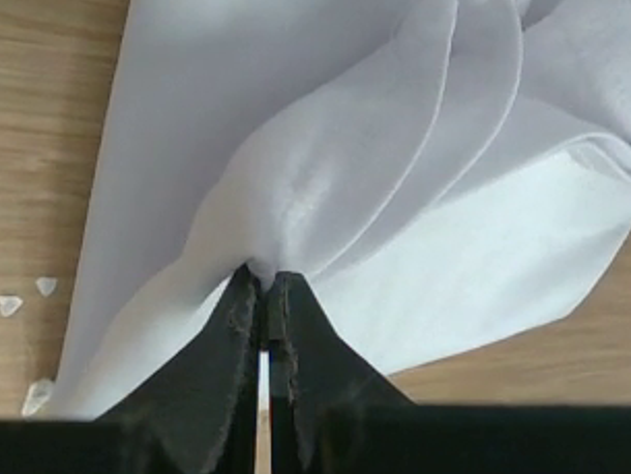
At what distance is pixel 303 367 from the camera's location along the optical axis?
9.6 centimetres

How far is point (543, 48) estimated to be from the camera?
209mm

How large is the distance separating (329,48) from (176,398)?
0.405ft

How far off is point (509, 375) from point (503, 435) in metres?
0.370

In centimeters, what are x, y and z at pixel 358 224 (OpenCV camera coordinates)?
(0.9, -0.3, 17.1)

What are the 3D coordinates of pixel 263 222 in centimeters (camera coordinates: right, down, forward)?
(-1.0, -0.3, 15.4)

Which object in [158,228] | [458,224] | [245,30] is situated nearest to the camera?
[245,30]

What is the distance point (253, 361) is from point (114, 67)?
0.103 m

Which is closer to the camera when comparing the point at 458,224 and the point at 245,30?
the point at 245,30

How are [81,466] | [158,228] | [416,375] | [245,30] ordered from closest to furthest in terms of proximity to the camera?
[81,466] < [245,30] < [158,228] < [416,375]

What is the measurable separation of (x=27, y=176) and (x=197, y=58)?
4.9cm

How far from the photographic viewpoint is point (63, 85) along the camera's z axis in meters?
0.175

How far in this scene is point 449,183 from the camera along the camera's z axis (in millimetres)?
194

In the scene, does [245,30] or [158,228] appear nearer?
[245,30]

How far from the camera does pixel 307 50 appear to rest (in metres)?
0.189

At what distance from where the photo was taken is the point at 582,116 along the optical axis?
21.4 cm

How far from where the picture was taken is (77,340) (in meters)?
0.219

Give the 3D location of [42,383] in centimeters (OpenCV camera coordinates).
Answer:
(-7.9, 4.2, 23.6)

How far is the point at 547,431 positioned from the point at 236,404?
53 millimetres

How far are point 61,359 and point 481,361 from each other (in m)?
0.200

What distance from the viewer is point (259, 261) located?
0.147 metres

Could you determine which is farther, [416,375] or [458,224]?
[416,375]

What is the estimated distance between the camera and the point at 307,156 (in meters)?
0.165
